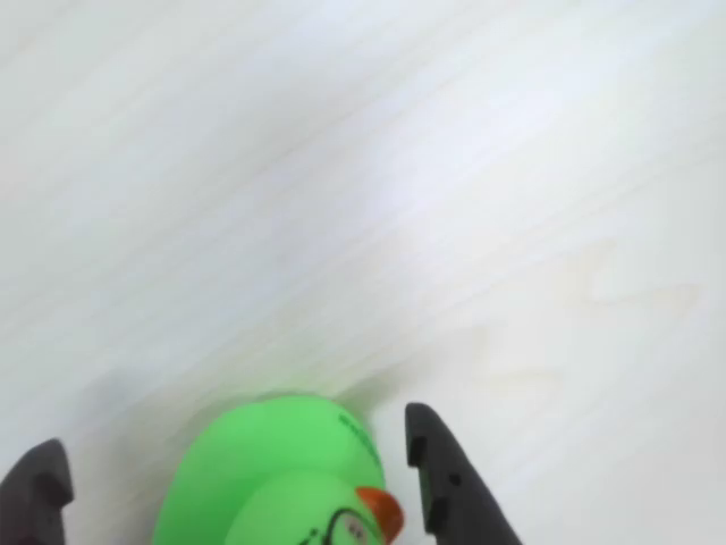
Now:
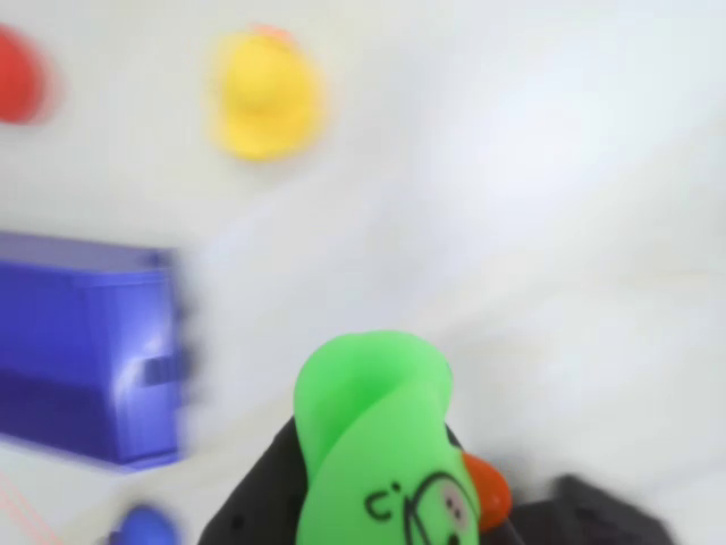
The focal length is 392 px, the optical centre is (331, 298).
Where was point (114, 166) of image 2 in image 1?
out of view
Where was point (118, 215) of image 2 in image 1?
out of view
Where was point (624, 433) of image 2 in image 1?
out of view
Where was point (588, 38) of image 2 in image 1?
out of view
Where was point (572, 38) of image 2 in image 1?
out of view
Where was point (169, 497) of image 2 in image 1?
out of view
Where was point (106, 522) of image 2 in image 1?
out of view
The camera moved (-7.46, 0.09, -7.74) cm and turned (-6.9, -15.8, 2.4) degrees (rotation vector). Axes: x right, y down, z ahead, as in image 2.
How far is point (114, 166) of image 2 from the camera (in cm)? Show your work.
In image 1: out of view, so can't triangulate
Depth ~ 23.9 cm
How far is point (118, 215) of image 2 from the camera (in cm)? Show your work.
In image 1: out of view, so can't triangulate
Depth ~ 24.2 cm
